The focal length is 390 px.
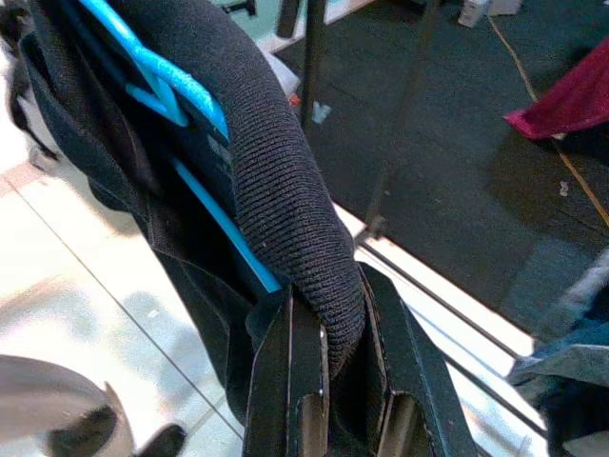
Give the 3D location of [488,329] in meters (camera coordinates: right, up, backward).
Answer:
(0.446, -0.259, -0.924)

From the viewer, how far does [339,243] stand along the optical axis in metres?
0.081

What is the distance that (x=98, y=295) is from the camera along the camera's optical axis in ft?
3.234

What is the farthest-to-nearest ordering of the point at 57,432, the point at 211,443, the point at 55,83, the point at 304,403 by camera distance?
the point at 211,443
the point at 57,432
the point at 55,83
the point at 304,403

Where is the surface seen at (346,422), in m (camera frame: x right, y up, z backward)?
(0.009, -0.040, -0.078)

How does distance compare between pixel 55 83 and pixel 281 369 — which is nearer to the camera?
pixel 281 369

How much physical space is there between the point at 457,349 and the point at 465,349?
2.1 centimetres

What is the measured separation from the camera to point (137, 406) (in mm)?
834

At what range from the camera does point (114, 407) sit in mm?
599

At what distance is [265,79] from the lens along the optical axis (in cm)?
9.6

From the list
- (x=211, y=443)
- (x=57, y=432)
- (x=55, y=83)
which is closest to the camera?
(x=55, y=83)

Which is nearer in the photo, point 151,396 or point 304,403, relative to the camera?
point 304,403

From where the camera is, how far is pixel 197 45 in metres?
0.107

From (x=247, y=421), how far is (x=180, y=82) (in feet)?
0.288

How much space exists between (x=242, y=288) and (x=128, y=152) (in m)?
0.069

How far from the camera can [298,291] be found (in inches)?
3.15

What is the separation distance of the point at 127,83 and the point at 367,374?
0.444 feet

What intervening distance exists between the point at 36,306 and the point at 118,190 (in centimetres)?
101.1

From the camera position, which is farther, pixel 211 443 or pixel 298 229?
pixel 211 443

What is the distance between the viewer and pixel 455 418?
6.4 centimetres

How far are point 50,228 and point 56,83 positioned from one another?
3.631 ft

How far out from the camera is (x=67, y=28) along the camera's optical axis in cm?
15.6

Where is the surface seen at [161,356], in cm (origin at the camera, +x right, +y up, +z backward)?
(-33.7, -31.7, -90.6)
